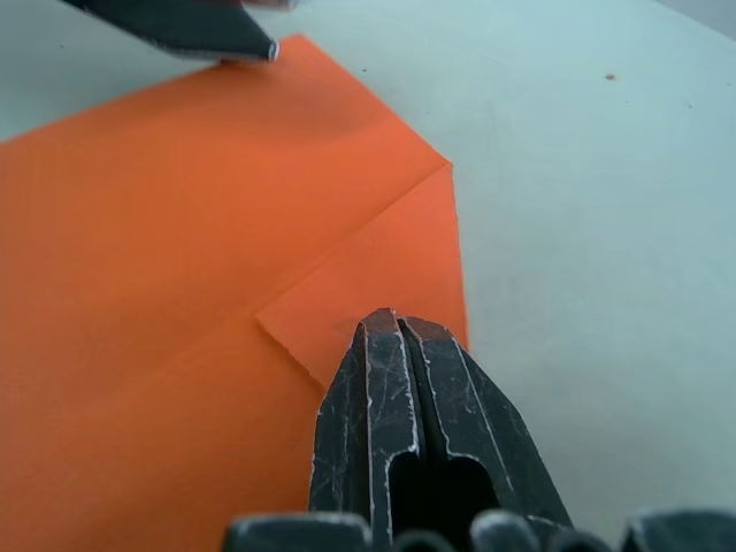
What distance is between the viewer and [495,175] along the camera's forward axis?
0.144 m

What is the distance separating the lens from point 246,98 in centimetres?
13.7

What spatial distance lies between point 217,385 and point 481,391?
0.057 m

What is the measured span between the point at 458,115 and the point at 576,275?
69 millimetres

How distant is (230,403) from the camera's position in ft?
0.309

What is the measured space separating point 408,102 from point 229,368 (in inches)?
4.22

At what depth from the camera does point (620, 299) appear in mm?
122

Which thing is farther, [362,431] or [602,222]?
[602,222]

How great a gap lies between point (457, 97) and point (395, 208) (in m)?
0.059

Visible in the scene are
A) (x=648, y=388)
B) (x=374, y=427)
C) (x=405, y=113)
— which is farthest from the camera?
(x=405, y=113)

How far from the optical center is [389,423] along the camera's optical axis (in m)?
0.060

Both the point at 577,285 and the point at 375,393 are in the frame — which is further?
the point at 577,285

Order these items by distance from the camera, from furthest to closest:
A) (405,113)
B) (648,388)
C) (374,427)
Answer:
(405,113) → (648,388) → (374,427)

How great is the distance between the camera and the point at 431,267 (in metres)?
0.121

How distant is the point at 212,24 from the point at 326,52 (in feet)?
0.162

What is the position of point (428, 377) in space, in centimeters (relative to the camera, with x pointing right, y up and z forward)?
(0.9, -1.6, 6.8)

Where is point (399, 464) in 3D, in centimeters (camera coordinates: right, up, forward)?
(0.4, -2.4, 5.7)

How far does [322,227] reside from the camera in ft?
0.402

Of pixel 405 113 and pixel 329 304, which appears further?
pixel 405 113

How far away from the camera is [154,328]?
0.101 m

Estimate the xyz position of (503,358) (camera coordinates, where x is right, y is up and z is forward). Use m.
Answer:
(0.033, -0.021, 0.111)

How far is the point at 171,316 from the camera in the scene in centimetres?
10.3
